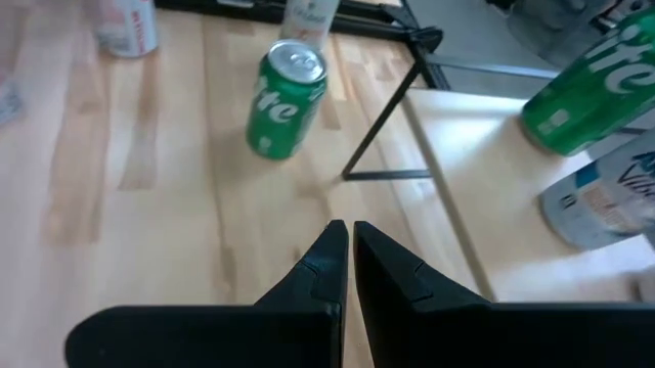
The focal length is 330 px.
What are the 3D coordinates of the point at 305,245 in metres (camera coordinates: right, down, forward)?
(-0.021, 0.067, 0.341)

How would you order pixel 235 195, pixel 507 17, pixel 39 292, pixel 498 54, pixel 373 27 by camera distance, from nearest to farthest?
pixel 39 292, pixel 235 195, pixel 373 27, pixel 498 54, pixel 507 17

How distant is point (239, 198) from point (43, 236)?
0.164m

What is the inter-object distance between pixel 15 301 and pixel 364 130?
0.386 m

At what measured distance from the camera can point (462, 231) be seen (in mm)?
231

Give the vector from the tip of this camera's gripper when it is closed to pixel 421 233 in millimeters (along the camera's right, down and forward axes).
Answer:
(103, 45, 285)

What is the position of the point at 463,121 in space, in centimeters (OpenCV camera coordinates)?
(12.0, -5.2, 28.9)

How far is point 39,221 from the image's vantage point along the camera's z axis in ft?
0.903

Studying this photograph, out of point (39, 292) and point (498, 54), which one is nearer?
point (39, 292)

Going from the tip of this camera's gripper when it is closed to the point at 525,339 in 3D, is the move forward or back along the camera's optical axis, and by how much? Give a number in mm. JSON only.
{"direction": "back", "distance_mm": 74}

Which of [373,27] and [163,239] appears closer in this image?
[163,239]

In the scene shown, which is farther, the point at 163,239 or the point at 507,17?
the point at 507,17

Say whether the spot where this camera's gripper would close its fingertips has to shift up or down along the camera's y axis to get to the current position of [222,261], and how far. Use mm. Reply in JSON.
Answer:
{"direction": "down", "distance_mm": 56}

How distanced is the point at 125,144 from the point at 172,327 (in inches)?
14.06

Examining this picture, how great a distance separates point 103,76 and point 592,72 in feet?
1.531

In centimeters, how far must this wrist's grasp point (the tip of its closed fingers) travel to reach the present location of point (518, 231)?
18.9

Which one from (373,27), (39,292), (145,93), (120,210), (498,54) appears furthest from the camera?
(498,54)

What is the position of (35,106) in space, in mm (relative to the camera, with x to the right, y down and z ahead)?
(-286, -72, 323)

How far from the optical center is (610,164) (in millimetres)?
218

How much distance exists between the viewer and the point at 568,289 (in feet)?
0.753

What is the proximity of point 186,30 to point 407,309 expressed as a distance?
0.490 metres

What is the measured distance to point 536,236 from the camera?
9.69 inches

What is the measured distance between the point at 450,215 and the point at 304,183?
18.2 cm

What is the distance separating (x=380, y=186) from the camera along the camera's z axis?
0.412 m

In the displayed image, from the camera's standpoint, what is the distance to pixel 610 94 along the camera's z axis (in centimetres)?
24.6

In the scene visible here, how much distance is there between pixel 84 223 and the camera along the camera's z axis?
11.25 inches

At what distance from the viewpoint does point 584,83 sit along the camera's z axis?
0.840ft
